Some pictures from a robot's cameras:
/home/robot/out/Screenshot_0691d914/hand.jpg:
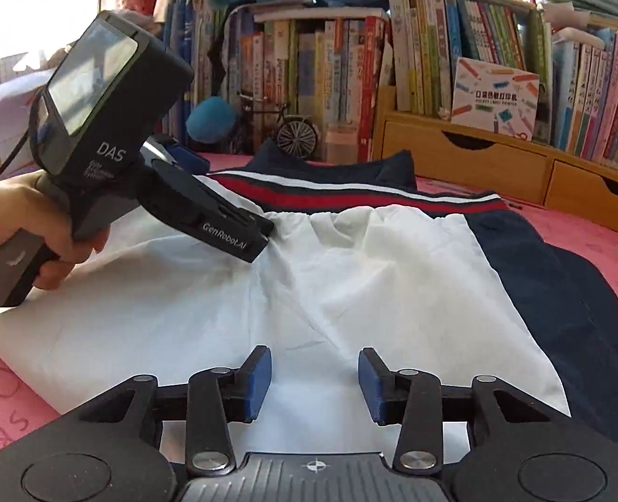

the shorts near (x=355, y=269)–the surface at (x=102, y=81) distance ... 16.2 cm
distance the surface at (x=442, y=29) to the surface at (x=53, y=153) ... 51.4 cm
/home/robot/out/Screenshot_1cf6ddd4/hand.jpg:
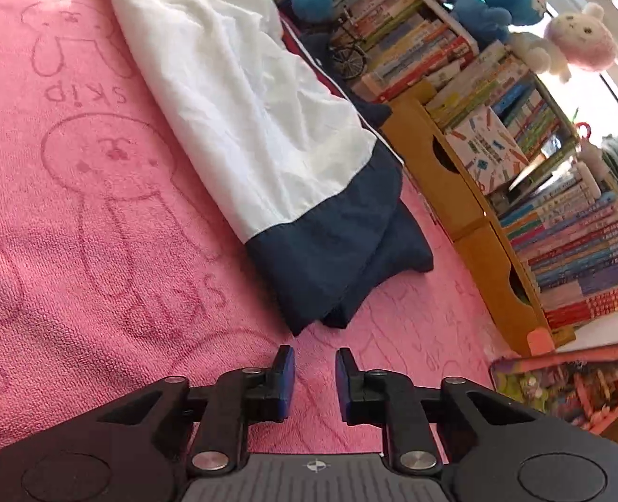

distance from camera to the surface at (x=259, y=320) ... 16.9 cm
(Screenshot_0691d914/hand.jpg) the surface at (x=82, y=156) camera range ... 13.1 cm
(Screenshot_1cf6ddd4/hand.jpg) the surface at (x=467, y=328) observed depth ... 40.0 cm
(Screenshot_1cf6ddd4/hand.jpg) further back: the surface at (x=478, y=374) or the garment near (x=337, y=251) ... the surface at (x=478, y=374)
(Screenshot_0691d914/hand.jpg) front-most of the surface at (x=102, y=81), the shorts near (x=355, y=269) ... the surface at (x=102, y=81)
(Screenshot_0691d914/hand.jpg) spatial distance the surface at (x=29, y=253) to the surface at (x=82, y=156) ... 8.3 cm
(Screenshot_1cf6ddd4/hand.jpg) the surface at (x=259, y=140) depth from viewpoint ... 22.1 cm
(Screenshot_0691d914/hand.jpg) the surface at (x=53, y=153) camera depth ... 13.0 cm
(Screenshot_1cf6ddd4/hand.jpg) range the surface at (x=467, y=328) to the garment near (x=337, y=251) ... 27.3 cm
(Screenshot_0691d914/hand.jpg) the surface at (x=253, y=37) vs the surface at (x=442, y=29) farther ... the surface at (x=253, y=37)
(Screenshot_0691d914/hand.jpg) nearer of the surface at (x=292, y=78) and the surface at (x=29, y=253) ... the surface at (x=29, y=253)
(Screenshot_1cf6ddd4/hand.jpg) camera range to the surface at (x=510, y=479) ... 4.3 cm
